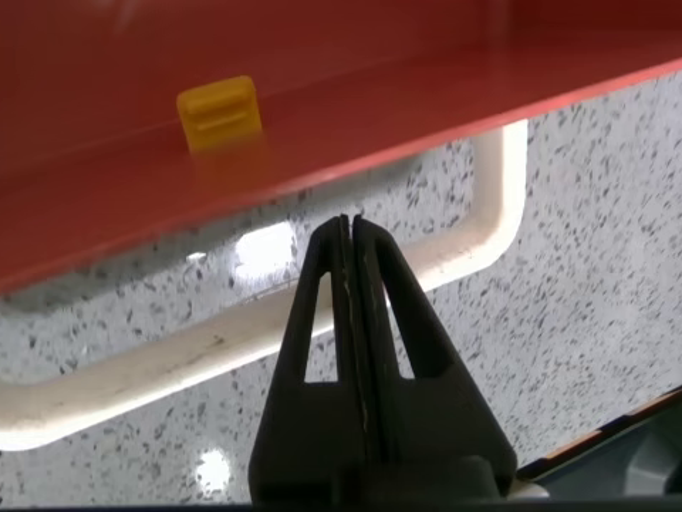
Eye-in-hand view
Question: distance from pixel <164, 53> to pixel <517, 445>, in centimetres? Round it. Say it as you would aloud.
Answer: Twenty-seven centimetres

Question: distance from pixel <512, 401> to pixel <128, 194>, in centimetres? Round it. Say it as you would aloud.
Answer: Twenty-two centimetres

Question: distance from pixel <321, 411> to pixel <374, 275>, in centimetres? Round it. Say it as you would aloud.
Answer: Four centimetres

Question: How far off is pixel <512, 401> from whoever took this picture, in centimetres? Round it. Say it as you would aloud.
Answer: Twenty-five centimetres

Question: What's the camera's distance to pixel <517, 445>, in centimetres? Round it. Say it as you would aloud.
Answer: Twenty-seven centimetres

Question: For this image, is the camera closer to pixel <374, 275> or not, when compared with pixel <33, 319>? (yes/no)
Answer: Yes

